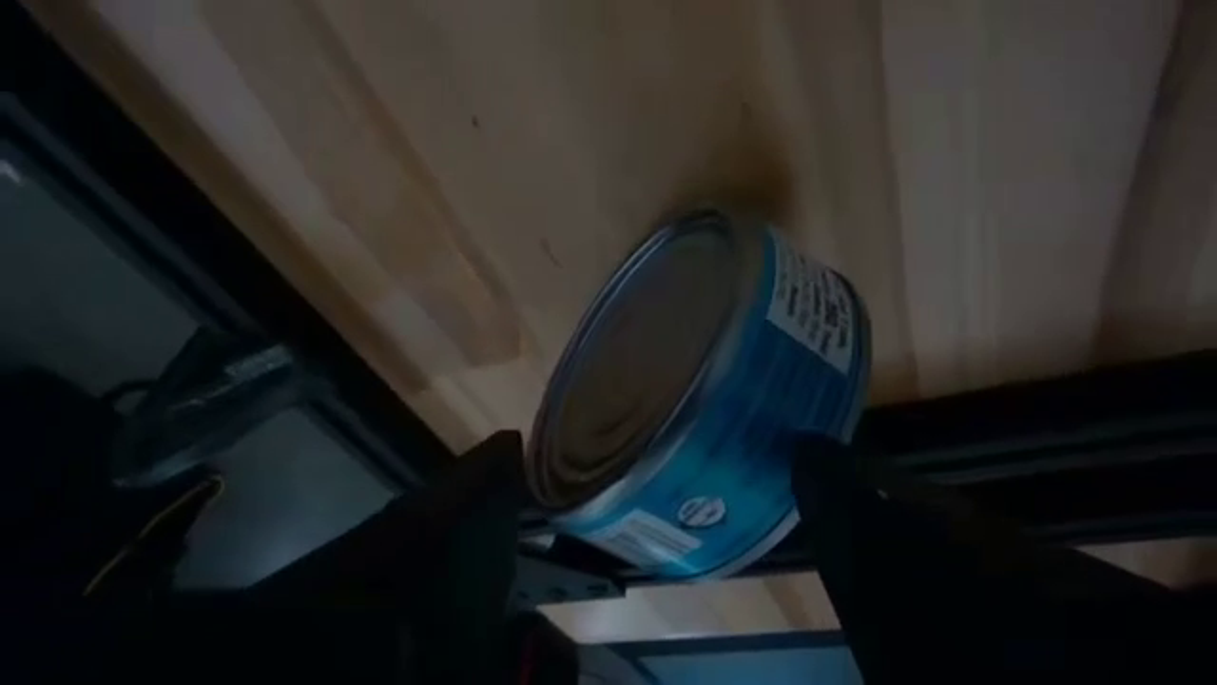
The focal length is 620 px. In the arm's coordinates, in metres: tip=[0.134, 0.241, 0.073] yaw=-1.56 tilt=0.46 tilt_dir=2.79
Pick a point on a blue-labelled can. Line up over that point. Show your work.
Blue-labelled can: at (698, 394)
Spot straight below the gripper: (669, 456)
Gap right in the picture ≈ 0.003 m
Gap up in the picture ≈ 0.014 m
Picture right, in the arm's axes = (cos(yaw), sin(yaw)) = (cos(-1.56), sin(-1.56)) = (0.011, -1.000)
Picture up, in the arm's axes = (-sin(yaw), cos(yaw)) = (1.000, 0.011)
Move = gap right × picture right + gap up × picture up = 0.003 × (0.011, -1.000) + 0.014 × (1.000, 0.011) = (0.014, -0.003) m
New position = tip + move = (0.134, 0.241) + (0.014, -0.003) = (0.148, 0.238) m
Length of the move = √(0.014² + (-0.003)²) = 0.014 m
Lined up before moving (within 0.02 m)? 0.014 < 0.02, so yes
